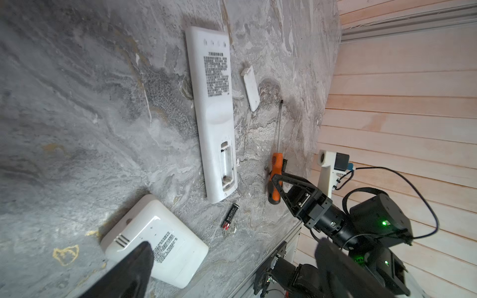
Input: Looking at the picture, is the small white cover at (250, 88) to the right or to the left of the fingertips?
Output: Right
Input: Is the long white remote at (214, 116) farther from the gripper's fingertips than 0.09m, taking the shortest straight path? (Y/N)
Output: Y
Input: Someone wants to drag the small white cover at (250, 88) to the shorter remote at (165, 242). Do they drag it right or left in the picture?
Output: Left
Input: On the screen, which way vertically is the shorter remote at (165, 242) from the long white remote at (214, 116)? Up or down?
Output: Down
